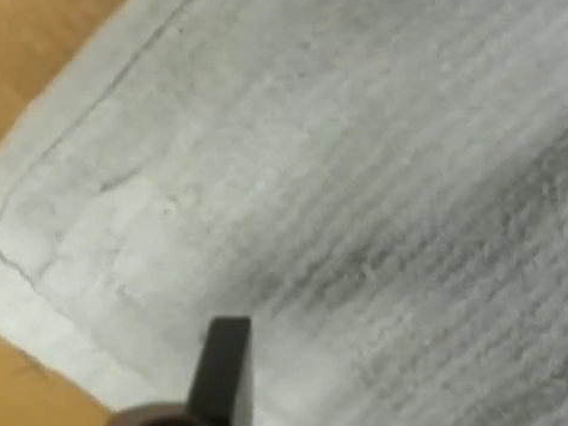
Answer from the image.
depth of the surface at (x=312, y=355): 21.4 centimeters
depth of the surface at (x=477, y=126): 18.9 centimeters
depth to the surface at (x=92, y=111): 19.2 centimeters
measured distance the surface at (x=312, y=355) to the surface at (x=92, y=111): 7.8 centimeters
